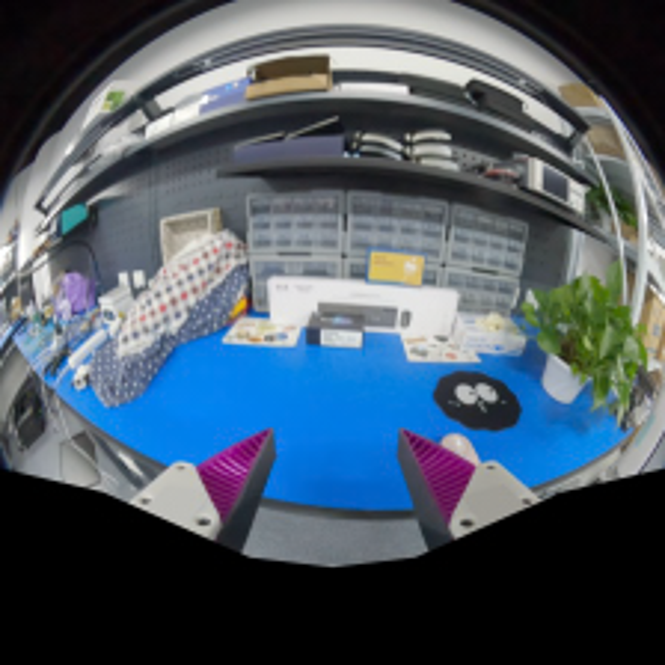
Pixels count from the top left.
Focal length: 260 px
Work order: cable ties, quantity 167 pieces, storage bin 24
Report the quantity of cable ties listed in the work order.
The work order lists 167 pieces of cable ties.
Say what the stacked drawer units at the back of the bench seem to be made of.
They seem to be made of clear plastic.
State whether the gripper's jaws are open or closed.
Open
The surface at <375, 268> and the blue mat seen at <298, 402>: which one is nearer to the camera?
The blue mat seen at <298, 402>.
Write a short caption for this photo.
Gripper facing a cluttered blue workbench
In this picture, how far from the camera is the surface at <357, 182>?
0.756 metres.
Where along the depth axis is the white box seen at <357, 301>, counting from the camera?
0.709 metres.
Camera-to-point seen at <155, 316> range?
0.592 metres.
